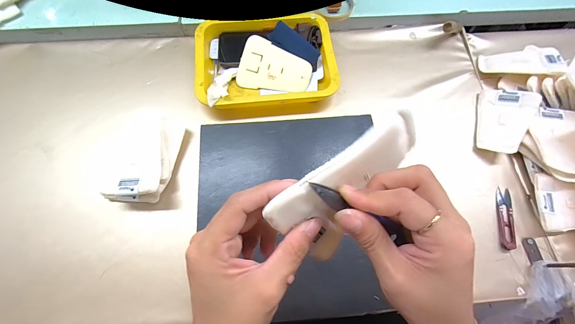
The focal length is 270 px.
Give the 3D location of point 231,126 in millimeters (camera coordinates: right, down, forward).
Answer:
(-96, -61, 458)

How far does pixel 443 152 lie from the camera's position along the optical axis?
491 mm

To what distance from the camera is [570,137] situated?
421 millimetres

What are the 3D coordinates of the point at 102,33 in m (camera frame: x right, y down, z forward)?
(-0.372, -0.258, 0.541)

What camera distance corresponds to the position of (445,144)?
1.625ft

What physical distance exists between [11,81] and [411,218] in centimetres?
72.0

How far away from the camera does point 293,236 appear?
182 millimetres

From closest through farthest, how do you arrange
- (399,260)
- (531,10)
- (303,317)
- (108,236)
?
(399,260) < (303,317) < (108,236) < (531,10)

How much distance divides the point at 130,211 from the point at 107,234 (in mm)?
46

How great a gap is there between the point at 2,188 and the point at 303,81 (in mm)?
535

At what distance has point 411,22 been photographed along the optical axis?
1.888 ft

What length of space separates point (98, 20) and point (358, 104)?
1.756 ft

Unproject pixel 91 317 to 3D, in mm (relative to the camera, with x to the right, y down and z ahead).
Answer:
(-275, 219, 378)

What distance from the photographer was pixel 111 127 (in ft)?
1.535

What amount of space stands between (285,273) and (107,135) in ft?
1.433

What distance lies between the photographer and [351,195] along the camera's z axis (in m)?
0.178

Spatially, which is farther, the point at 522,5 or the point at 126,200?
the point at 522,5

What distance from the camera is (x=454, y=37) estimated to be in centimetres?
57.7

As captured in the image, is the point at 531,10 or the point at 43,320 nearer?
the point at 43,320

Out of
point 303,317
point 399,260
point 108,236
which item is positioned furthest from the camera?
point 108,236

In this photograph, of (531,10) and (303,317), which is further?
(531,10)

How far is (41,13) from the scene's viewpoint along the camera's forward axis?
52.6 cm
